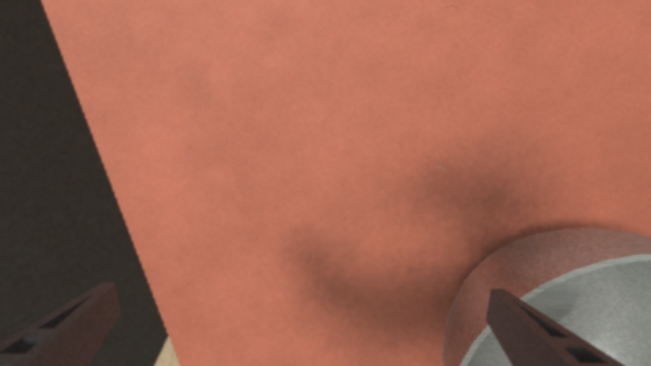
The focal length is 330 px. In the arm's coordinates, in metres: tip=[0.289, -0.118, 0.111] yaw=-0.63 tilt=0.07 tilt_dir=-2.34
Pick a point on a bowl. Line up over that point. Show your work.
Bowl: pixel (574, 302)
Where the gripper would land: (306, 165)
Error right in the picture ≈ 0.170 m
Error up in the picture ≈ -0.087 m
Picture right, in the arm's axes = (cos(yaw), sin(yaw)) = (cos(-0.63), sin(-0.63)) = (0.808, -0.589)
Picture up, in the arm's axes = (-sin(yaw), cos(yaw)) = (0.589, 0.808)
Move = error right × picture right + error up × picture up = 0.170 × (0.808, -0.589) + (-0.087) × (0.589, 0.808) = (0.086, -0.170) m
Goal = tip + move = (0.289, -0.118) + (0.086, -0.170) = (0.375, -0.288) m
Length of the move = √(0.086² + (-0.170)²) = 0.191 m
Already lined up (within 0.02 m)? 0.191 ≥ 0.02, so no
